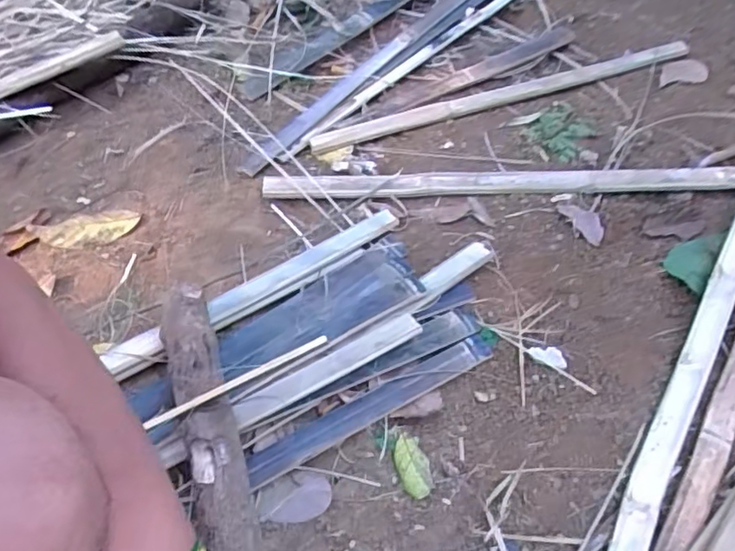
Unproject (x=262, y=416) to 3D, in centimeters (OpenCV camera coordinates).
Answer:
(-10.3, 13.8, 60.2)

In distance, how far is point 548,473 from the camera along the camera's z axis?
1.981 feet

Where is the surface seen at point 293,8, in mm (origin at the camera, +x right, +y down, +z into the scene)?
(-120, -434, 998)

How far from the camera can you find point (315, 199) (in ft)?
2.555

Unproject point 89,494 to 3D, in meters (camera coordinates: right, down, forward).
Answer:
(-0.102, 0.081, 0.227)

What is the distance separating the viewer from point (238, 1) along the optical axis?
1.019 meters

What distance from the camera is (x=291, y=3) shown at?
3.284 feet

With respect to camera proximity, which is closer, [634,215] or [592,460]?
[592,460]

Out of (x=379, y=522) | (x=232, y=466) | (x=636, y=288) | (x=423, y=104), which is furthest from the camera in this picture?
(x=423, y=104)

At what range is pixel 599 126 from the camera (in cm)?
88.3

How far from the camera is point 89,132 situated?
0.861 metres

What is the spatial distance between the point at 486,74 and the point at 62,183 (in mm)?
621

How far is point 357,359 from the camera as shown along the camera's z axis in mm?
621

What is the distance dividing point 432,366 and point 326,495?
0.562 ft

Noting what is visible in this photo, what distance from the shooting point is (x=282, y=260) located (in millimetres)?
731

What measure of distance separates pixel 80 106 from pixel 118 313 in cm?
33.6

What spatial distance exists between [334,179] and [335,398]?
0.981 ft

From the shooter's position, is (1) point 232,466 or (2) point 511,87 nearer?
(1) point 232,466

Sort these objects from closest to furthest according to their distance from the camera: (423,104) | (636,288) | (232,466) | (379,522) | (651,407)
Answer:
(232,466) < (379,522) < (651,407) < (636,288) < (423,104)

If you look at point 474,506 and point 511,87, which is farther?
point 511,87

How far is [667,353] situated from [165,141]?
2.239 ft

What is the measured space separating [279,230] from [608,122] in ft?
1.642

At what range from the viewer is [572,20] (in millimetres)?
1025
